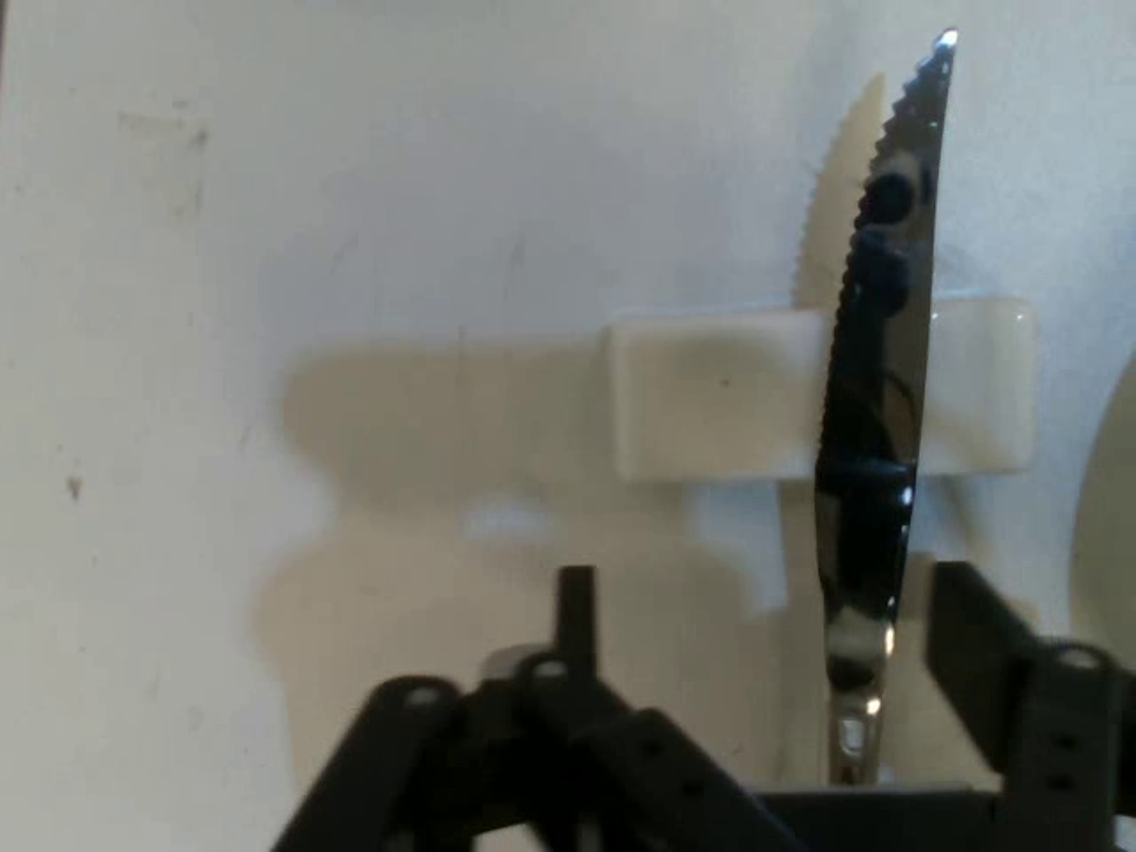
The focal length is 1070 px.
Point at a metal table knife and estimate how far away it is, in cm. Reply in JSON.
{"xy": [877, 364], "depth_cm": 19.3}
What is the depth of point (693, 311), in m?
0.214
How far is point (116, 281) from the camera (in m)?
0.227
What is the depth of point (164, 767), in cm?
23.4
